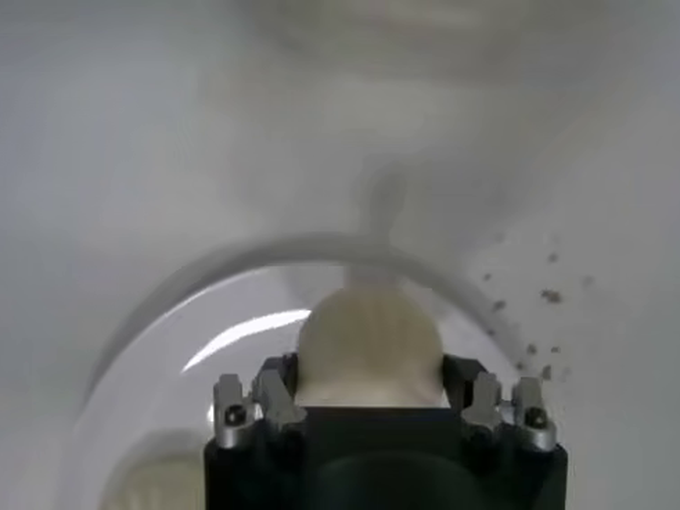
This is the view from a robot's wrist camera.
From the viewpoint of this photo, the spot at [93, 467] is 286 millimeters away.
Comparing the spot at [258, 40] and the spot at [535, 402], the smaller distance from the camera belongs to the spot at [535, 402].
The picture puts the spot at [650, 301] at a depth of 343 millimeters.
The distance of the spot at [346, 338] from the spot at [403, 431] is about 76 millimeters.
Of the spot at [403, 431] and the spot at [569, 76], the one sitting further away is the spot at [569, 76].
The distance from the camera to the spot at [346, 338] is 222 millimeters.
